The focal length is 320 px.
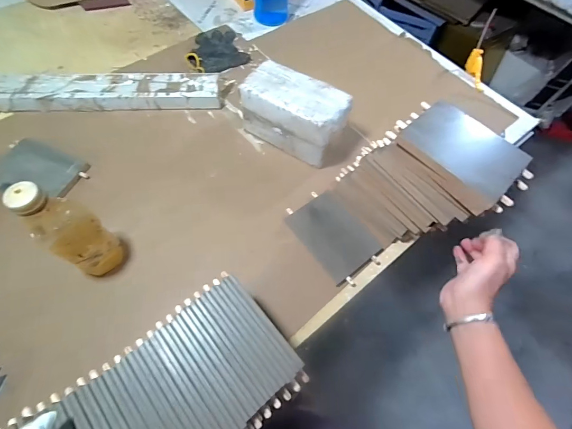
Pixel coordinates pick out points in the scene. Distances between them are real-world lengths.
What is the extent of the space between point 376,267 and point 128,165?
21.29 inches

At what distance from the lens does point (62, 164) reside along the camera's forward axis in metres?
0.619

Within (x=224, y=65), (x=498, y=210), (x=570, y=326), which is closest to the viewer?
(x=498, y=210)

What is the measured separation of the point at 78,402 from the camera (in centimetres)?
36.8

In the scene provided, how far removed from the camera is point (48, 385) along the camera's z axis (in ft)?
1.565

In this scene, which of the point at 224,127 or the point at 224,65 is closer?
the point at 224,127

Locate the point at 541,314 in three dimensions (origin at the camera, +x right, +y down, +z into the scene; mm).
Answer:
(1330, 520, 1647)

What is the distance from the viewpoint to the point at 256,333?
0.416 m

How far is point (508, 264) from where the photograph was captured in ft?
1.301

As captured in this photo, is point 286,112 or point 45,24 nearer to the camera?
point 286,112

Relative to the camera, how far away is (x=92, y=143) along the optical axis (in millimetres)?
664

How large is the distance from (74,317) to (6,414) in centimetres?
14.3

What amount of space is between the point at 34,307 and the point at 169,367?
29.2cm

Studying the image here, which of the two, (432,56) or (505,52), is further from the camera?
(505,52)

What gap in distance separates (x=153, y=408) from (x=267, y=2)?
3.222 feet

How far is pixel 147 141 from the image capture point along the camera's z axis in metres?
0.693

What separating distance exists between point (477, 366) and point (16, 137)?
91.0 centimetres

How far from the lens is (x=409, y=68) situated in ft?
2.981

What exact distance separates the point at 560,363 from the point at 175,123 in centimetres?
202.3

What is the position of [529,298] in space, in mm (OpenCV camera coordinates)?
(1313, 452, 1704)

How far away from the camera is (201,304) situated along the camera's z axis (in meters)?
0.424

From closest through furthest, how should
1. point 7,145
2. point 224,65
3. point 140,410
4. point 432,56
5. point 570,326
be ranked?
point 140,410 < point 7,145 < point 224,65 < point 432,56 < point 570,326

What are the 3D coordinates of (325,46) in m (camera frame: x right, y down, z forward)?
(0.118, -0.503, 0.944)
